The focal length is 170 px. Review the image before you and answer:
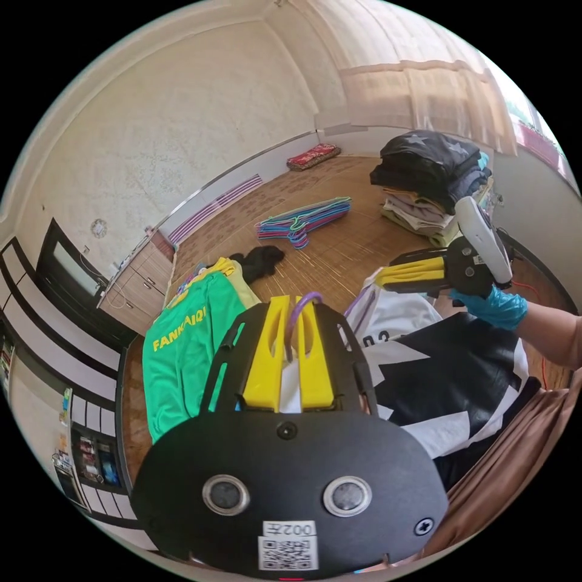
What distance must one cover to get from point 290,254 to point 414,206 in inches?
23.78

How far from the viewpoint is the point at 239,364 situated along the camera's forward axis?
0.241ft

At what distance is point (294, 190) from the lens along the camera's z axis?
146.4 centimetres

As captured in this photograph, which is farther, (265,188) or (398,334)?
(265,188)

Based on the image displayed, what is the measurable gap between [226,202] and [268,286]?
202.0 cm

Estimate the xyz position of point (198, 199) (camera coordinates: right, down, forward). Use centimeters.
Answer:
(-129.0, -130.0, 192.1)

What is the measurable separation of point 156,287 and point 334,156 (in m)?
2.965

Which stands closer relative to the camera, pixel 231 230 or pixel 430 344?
pixel 430 344

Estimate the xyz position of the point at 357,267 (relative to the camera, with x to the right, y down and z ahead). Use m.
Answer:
(0.244, -0.104, 0.609)

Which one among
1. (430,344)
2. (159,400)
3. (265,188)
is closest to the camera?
(430,344)

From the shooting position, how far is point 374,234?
0.689 m

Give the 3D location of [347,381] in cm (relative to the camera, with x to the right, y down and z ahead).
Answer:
(2.4, 3.7, 6.6)

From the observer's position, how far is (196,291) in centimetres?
76.5

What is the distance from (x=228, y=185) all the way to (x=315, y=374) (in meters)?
2.626

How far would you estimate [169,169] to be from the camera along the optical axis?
1.483 meters

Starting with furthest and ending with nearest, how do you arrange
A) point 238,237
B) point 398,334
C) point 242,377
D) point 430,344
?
point 238,237 → point 398,334 → point 430,344 → point 242,377

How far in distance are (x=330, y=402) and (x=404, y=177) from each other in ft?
2.381

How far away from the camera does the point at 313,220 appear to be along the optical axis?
2.678 feet

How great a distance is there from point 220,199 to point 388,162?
2.226 metres

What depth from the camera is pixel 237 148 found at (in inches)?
67.82

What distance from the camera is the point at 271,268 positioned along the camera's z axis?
0.780m

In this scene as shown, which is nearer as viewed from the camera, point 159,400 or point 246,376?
point 246,376

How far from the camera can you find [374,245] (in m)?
0.643
